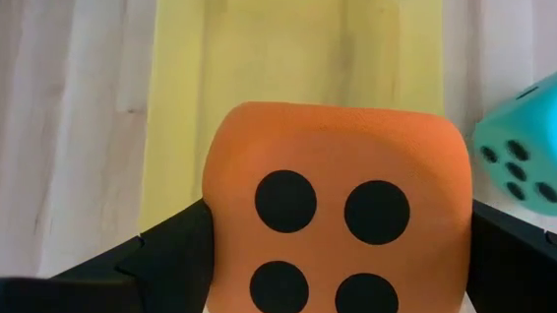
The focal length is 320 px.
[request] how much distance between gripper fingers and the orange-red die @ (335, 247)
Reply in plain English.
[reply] The separation between the fingertips and the orange-red die @ (335, 247) measures 0.023 metres.
